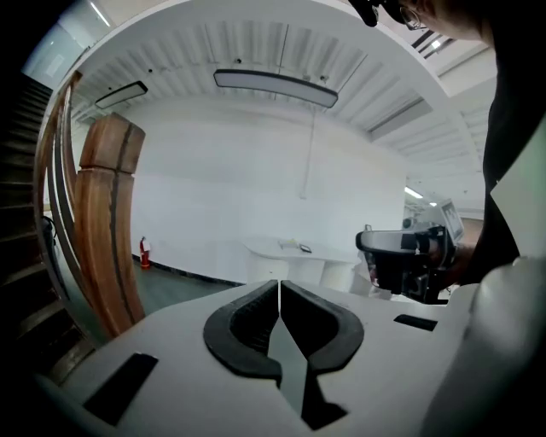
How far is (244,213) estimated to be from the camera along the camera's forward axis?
57.93 inches

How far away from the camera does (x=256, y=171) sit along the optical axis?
1.454 metres

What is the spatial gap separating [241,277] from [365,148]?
8.400ft

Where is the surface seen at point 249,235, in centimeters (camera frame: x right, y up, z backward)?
(-30.9, -21.7, -149.5)

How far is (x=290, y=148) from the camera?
1.476 metres

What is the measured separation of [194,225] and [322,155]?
1836 mm

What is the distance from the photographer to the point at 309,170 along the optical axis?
4.987 feet

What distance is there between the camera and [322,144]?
59.73 inches

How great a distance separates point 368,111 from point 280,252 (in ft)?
6.869

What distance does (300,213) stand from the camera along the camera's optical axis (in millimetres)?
1544

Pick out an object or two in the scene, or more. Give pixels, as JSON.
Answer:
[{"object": "thick newel post", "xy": [107, 230]}]

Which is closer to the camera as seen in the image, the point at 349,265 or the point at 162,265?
the point at 349,265

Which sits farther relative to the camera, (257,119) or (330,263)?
(257,119)

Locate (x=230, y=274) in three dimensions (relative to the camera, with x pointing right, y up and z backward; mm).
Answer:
(-568, -719, -1505)

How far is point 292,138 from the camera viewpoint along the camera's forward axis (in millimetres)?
1470

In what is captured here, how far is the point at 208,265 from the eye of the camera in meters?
1.467

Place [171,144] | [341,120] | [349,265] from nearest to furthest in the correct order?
[349,265], [171,144], [341,120]

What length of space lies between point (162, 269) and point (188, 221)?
2.822ft
